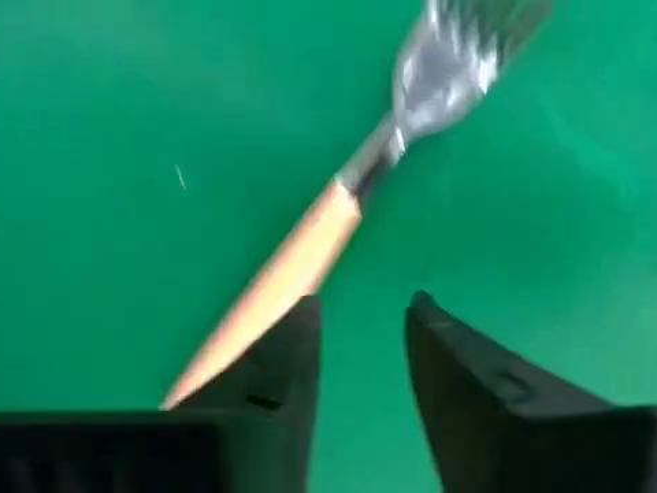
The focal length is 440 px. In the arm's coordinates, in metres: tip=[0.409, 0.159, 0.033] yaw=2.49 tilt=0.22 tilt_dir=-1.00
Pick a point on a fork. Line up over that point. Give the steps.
Fork: at (305, 260)
Going straight down, the gripper lands at: (386, 278)
Gap right in the image ≈ -0.025 m
Gap up in the image ≈ 0.006 m
Image right, in the arm's axes = (cos(yaw), sin(yaw)) = (cos(2.49), sin(2.49)) = (-0.795, 0.606)
Image up, in the arm's axes = (-sin(yaw), cos(yaw)) = (-0.606, -0.795)
Move = gap right × image right + gap up × image up = -0.025 × (-0.795, 0.606) + 0.006 × (-0.606, -0.795) = (0.016, -0.020) m
New position = tip + move = (0.409, 0.159) + (0.016, -0.020) = (0.425, 0.139) m
Distance to move = √(0.016² + (-0.020)²) = 0.026 m
Lined up already (within 0.02 m)? 0.026 ≥ 0.02, so no
